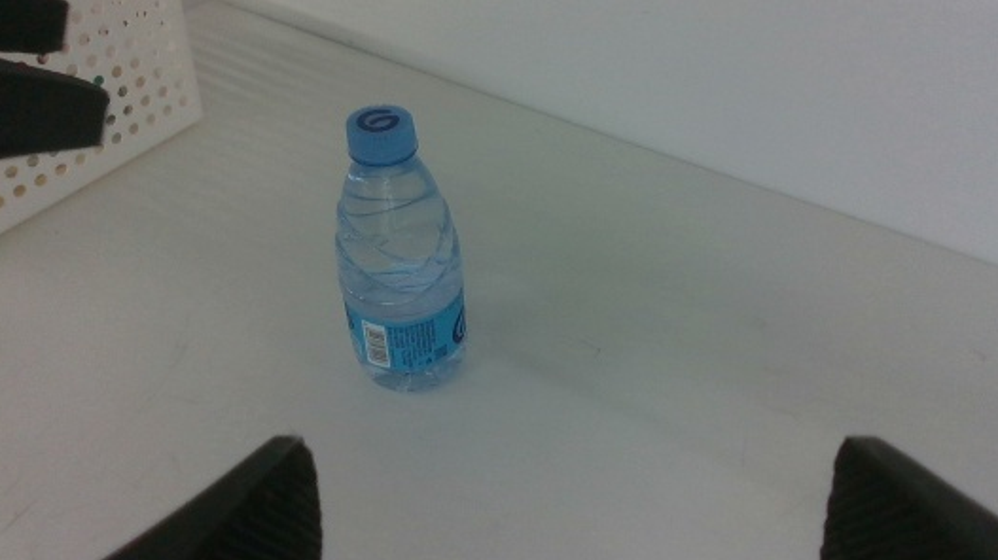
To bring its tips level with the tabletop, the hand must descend 28.1 cm.
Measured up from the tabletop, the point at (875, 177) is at 3.4 cm.
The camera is 38.5 cm above the tabletop.
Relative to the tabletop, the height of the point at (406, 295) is 7.9 cm.
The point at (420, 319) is 6.2 cm above the tabletop.
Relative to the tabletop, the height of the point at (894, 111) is 8.5 cm.
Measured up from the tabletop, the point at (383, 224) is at 11.9 cm.
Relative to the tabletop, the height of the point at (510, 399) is 0.0 cm.
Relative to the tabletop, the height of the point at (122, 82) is 6.8 cm.
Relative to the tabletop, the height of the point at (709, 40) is 9.8 cm.
